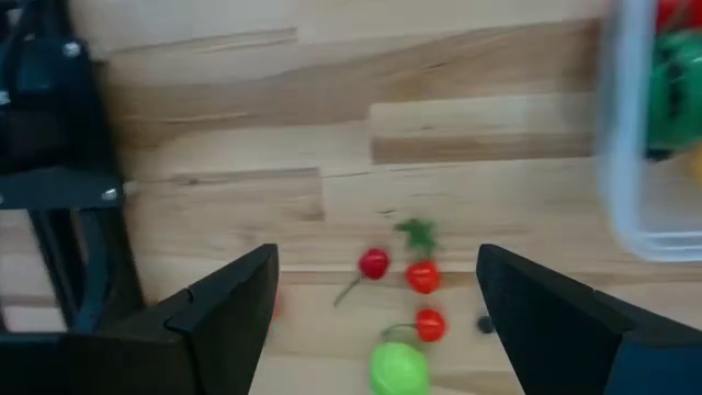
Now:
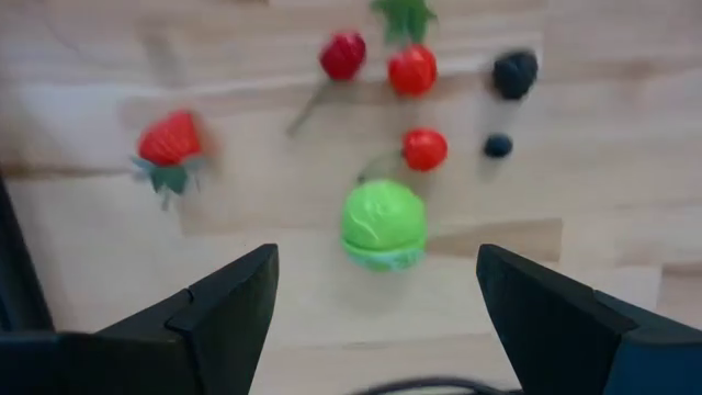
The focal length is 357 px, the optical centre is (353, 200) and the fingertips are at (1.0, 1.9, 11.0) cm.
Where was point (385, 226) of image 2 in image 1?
[397, 386]
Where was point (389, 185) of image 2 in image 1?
[403, 351]
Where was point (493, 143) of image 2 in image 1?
[482, 325]
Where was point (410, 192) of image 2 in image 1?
[419, 353]
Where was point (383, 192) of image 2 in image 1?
[398, 356]
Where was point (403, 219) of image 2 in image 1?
[410, 380]
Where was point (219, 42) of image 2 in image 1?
[291, 241]
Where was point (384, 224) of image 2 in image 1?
[396, 384]
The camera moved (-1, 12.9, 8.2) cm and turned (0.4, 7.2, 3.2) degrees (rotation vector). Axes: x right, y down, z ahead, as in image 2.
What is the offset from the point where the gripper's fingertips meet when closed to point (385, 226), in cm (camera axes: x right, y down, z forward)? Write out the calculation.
Match in image 1: (397, 386)
Lens distortion: small
Without the rotation = (397, 386) rotated by (-0.4, -7.2, -3.2) degrees = (362, 386)
Shift in y = 386 − 226 = 160 px
Pixels from centre = 386 − 200 = 186 px
Depth = (focal length × move down − pixels from centre × move ahead) / shift = (357 × 12.9 − 186 × 8.2) / 160 = (4605.3 − 1525.2) / 160 = 3080.1 / 160 = 19.3 cm
Right of the camera = (x − centre x) × depth / focal length = (385 − 353) × 19.3 / 357 = 1.7 cm
Down from the camera = (y − centre y) × depth / focal length = (226 − 200) × 19.3 / 357 = 1.4 cm
From the fingertips = (right, down, depth) − fingertips = (1.7, 1.4, 19.3) − (1.0, 1.9, 11.0) = (0.7, -0.5, 8.3) cm
Would the fingertips close on that exact spot? no
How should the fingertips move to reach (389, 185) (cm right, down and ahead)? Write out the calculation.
Match in image 1: (403, 351)
Lens distortion: small
Without the rotation = (403, 351) rotated by (-0.4, -7.2, -3.2) degrees = (366, 351)
Shift in y = 351 − 185 = 166 px
Pixels from centre = 351 − 200 = 151 px
Depth = (focal length × move down − pixels from centre × move ahead) / shift = (357 × 12.9 − 151 × 8.2) / 166 = (4605.3 − 1238.2) / 166 = 3367.1 / 166 = 20.3 cm
Right of the camera = (x − centre x) × depth / focal length = (389 − 353) × 20.3 / 357 = 2.0 cm
Down from the camera = (y − centre y) × depth / focal length = (185 − 200) × 20.3 / 357 = -0.9 cm
From the fingertips = (right, down, depth) − fingertips = (2.0, -0.9, 20.3) − (1.0, 1.9, 11.0) = (1.0, -2.8, 9.3) cm
Would the fingertips close on that exact spot? no
